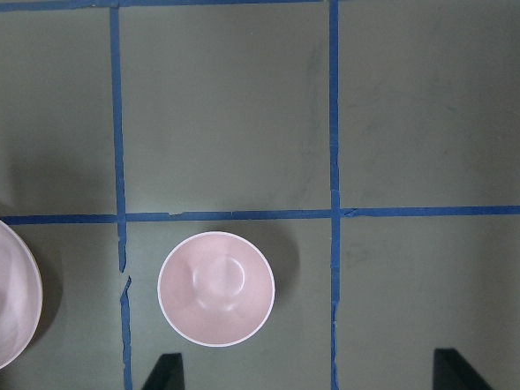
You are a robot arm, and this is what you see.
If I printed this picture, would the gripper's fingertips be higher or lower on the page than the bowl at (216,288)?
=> Lower
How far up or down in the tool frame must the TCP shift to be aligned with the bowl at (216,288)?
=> Down by 59 mm
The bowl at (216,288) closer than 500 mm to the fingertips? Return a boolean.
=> True
